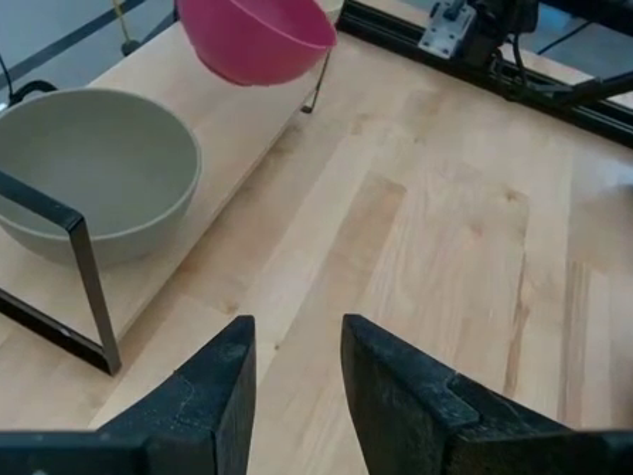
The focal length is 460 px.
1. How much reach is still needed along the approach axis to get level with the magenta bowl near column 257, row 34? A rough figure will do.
29 cm.
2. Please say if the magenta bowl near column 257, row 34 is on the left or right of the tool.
Left.
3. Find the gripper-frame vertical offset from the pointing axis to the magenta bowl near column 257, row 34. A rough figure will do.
Up 10 cm.
